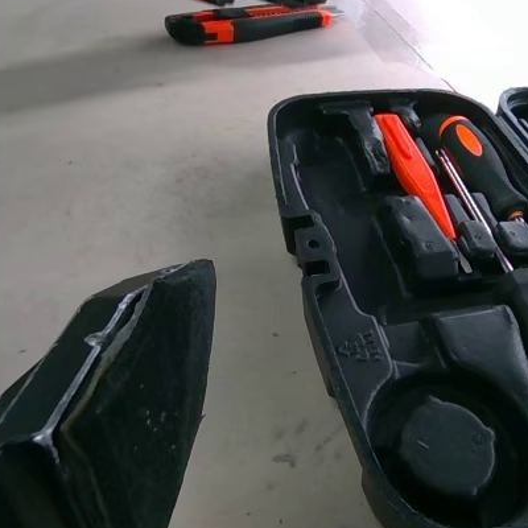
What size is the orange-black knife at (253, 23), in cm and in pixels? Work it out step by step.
Actual size ~ 14.3 cm
Opposite edges: (167, 31), (334, 17)
Size in pixels = sqrt((334 - 167)**2 + (31 - 17)**2) = 168 px
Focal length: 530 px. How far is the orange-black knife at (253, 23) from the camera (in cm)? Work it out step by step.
Depth = focal length * actual size / size in pixels = 530 * 14.3 / 168 = 45.1 cm
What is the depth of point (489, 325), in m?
0.216
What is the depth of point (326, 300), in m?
0.215
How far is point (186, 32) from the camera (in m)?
0.399
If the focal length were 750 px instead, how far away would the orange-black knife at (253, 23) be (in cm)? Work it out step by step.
Depth = focal length * actual size / size in pixels = 750 * 14.3 / 168 = 63.8 cm
